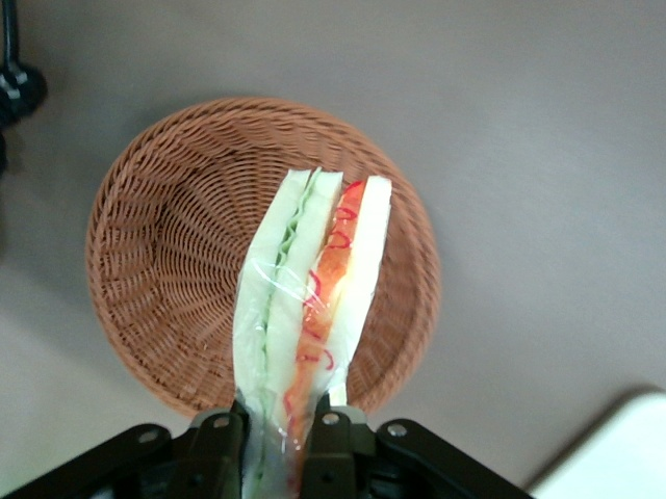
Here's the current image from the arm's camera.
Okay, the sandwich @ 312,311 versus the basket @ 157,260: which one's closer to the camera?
sandwich
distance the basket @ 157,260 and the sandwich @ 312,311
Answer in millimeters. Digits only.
278
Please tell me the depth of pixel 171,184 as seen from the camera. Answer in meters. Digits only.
0.351
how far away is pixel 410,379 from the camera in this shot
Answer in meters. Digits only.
0.395
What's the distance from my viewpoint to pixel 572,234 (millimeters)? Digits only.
344
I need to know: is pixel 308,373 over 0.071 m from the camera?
Yes.
